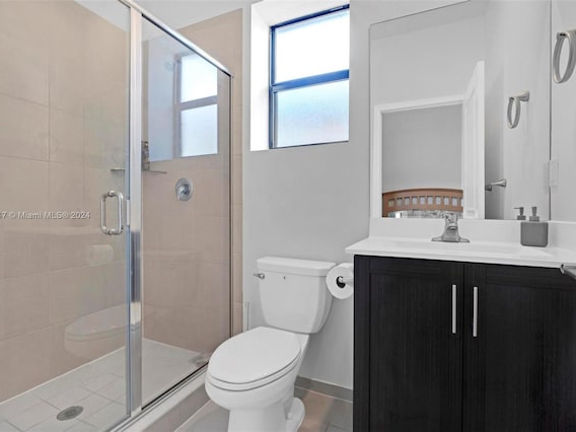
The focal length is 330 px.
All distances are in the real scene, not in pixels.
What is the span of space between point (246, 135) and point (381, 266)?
127 cm

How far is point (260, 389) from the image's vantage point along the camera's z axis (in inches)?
47.7

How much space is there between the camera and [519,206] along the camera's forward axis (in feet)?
4.73

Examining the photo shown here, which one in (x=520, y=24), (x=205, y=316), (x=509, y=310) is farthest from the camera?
(x=205, y=316)

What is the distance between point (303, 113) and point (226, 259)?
1.08 metres

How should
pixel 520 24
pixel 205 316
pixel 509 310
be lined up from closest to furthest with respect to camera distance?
pixel 509 310
pixel 520 24
pixel 205 316

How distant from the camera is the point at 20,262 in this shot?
1381mm

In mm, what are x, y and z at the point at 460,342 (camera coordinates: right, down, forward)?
(579, 422, 1101)

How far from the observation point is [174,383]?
1717 mm

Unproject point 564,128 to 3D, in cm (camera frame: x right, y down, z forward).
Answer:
(101, -32, 120)

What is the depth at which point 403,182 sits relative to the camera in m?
1.67

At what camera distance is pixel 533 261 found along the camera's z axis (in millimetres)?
1015

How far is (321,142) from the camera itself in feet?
6.79

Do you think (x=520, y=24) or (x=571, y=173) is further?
(x=520, y=24)

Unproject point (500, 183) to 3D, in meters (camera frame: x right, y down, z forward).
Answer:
(0.95, -0.15, 1.48)

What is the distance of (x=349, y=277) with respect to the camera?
59.8 inches

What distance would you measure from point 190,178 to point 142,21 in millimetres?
810

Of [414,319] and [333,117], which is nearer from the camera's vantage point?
[414,319]

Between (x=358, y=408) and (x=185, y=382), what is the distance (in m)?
1.00

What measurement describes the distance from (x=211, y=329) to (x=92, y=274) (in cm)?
80

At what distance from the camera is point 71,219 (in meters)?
1.47

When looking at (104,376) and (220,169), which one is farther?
(220,169)

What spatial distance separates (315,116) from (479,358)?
157 centimetres
